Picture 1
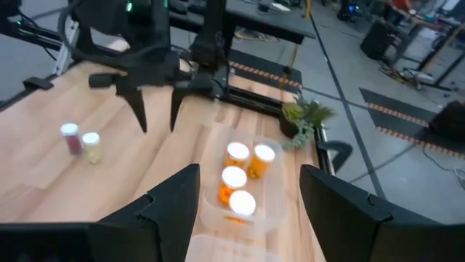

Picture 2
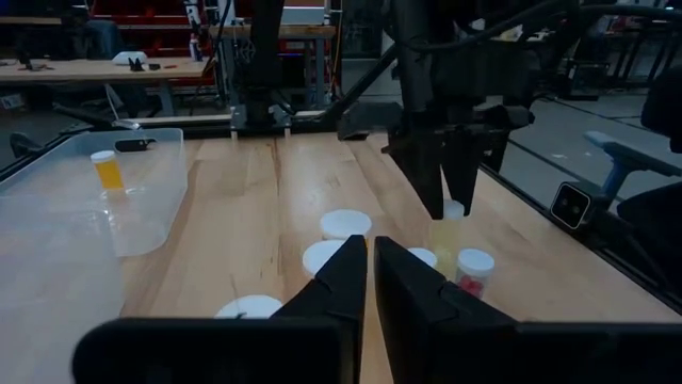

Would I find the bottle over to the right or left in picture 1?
Left.
